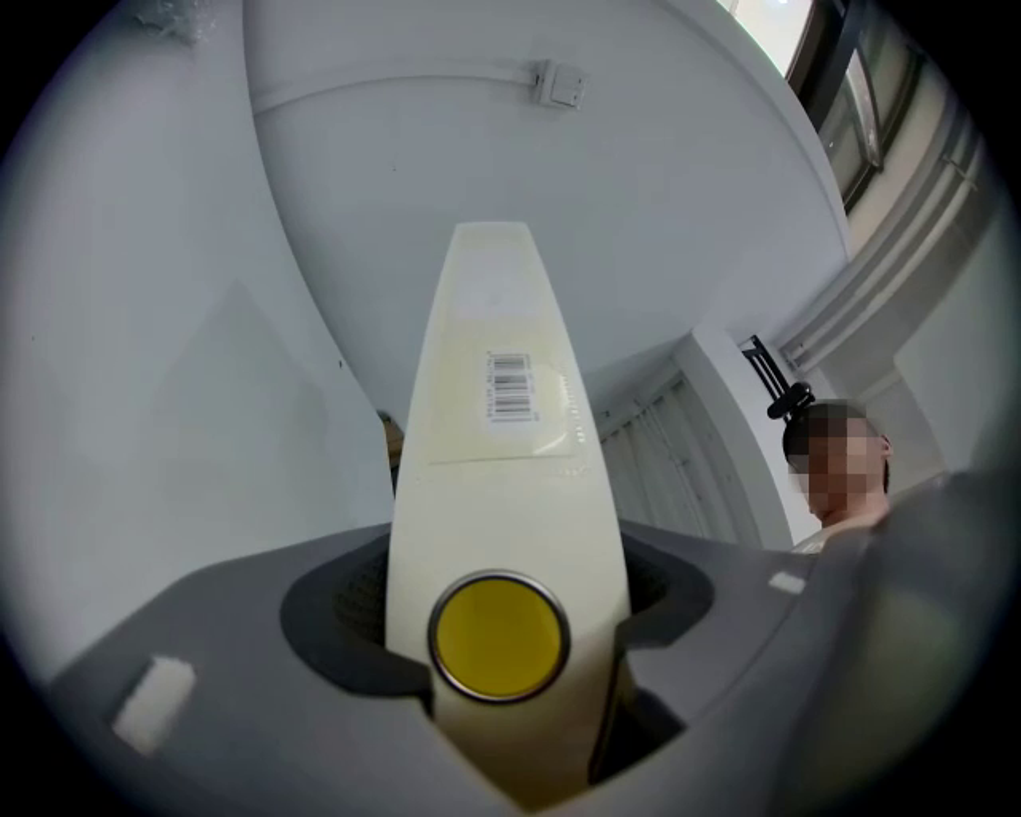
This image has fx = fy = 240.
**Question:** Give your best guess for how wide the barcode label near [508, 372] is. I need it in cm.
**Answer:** 2 centimeters

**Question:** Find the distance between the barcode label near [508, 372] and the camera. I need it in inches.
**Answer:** 4 inches

